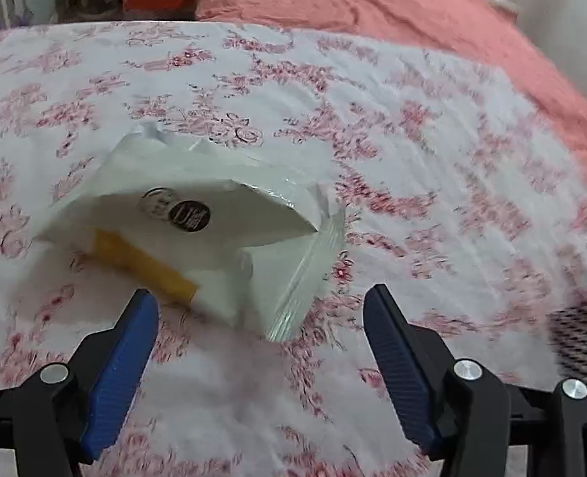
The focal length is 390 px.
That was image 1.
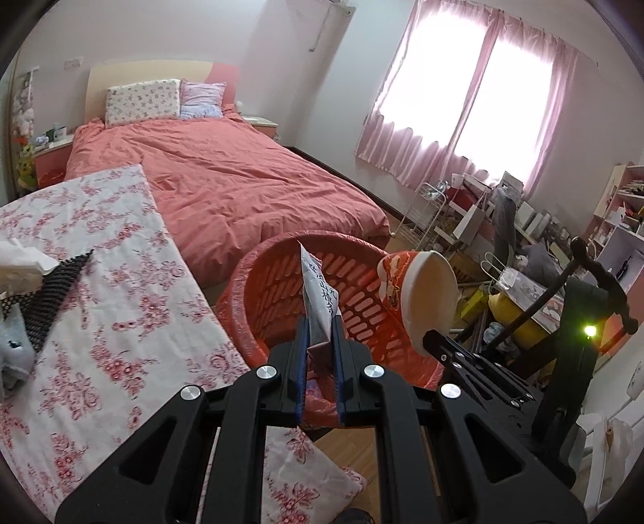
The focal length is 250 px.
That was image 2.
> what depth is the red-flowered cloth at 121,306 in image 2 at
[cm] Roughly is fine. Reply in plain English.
About 17 cm.
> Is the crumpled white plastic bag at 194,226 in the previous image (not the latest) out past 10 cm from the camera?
yep
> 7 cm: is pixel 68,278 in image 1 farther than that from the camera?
yep
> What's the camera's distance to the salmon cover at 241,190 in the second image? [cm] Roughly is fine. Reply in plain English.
Roughly 92 cm.
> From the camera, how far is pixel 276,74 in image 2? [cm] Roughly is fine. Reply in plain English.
Roughly 223 cm.
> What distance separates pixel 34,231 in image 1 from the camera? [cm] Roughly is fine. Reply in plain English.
Approximately 17 cm.
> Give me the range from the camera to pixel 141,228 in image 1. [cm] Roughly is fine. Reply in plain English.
Roughly 16 cm from the viewpoint.
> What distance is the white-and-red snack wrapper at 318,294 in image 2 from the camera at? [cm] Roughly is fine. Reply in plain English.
Looks like 14 cm.
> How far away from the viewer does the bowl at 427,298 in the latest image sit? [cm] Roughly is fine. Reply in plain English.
Somewhere near 18 cm.
